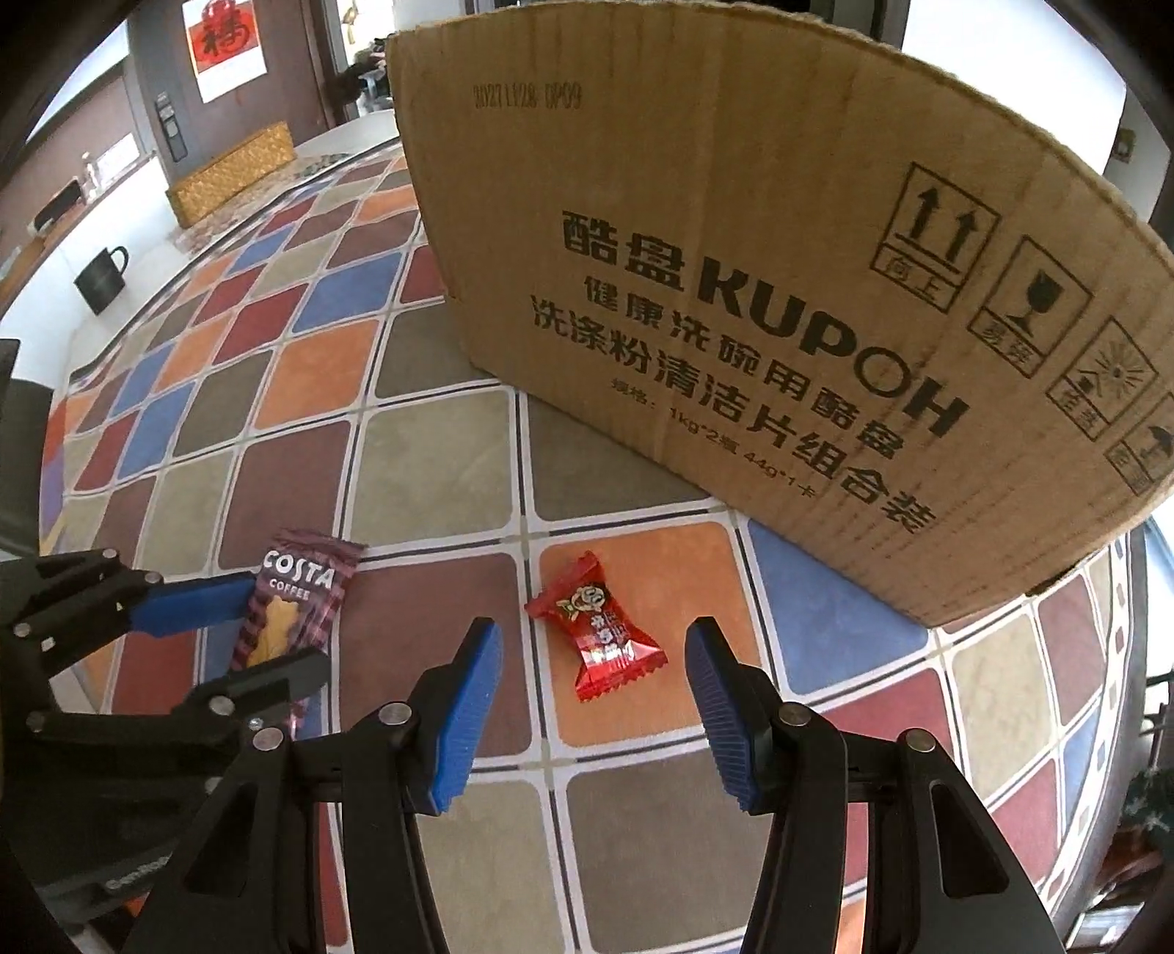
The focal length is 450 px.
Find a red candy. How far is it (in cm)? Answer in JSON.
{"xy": [617, 654], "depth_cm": 12.5}
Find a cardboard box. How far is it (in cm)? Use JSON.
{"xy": [768, 249], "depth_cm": 7.3}
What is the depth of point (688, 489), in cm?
16.5
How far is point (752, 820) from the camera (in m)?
0.110
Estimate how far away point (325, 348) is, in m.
0.210
